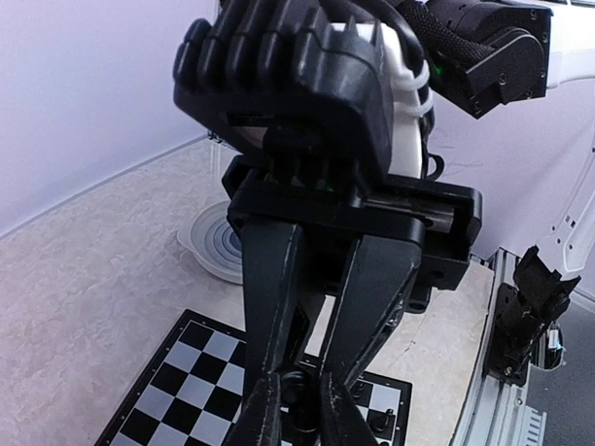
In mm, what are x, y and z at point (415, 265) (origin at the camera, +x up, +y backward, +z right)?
(-13, -96, 35)

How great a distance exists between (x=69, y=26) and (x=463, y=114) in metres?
0.70

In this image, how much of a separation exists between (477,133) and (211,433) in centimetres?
60.5

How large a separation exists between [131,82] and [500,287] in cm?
78.9

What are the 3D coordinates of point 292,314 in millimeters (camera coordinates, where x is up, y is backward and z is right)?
(-30, -110, -2)

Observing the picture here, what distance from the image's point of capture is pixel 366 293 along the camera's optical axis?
0.10m

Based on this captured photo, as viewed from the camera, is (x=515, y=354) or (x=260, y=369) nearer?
(x=260, y=369)

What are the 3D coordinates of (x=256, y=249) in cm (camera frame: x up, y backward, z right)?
(-0.9, -11.4, -1.4)

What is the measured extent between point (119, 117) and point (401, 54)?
677mm

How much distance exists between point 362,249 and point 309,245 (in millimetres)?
24

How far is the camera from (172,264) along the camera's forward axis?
0.47 meters

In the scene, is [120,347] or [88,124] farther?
[88,124]

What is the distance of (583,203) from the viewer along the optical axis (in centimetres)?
29.1

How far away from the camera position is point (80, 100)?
511 mm

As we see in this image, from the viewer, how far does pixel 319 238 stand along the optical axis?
0.381 feet

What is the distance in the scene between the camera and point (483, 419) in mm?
329

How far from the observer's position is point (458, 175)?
0.60 metres

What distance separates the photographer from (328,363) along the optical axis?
0.309ft

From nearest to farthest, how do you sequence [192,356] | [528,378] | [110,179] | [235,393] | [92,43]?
[235,393]
[192,356]
[528,378]
[92,43]
[110,179]

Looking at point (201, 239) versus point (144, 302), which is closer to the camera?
point (144, 302)

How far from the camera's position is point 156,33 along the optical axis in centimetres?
58.1

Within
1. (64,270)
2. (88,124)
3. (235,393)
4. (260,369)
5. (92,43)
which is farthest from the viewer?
(88,124)

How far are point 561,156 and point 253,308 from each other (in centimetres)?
62.9
